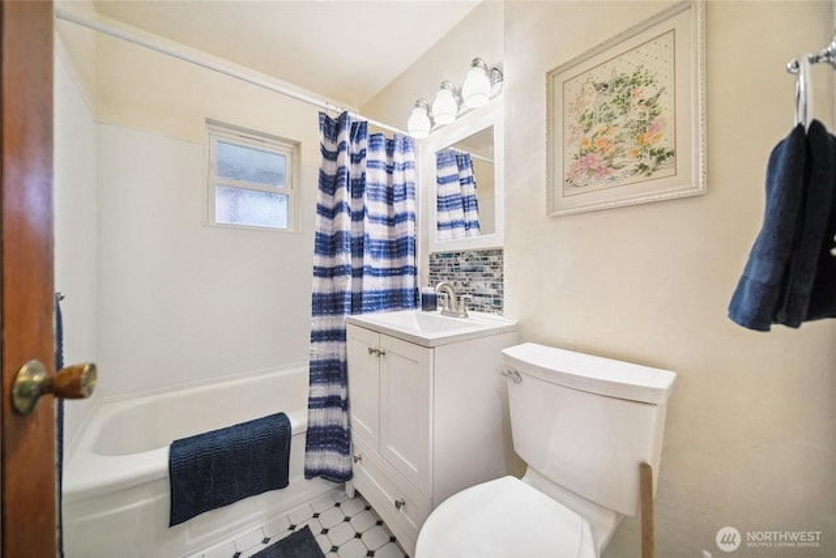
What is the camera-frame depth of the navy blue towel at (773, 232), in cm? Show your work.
Edge pixels: (802, 125), (747, 329)
Physical size parallel to the image plane ≈ 39.7 cm
Apparent size = √((802 − 747)² + (329 − 125)²) = 211 px
Focal length ≈ 310 px
Distance = focal length × physical size / apparent size = 310 × 39.7 / 211 = 58.3 cm
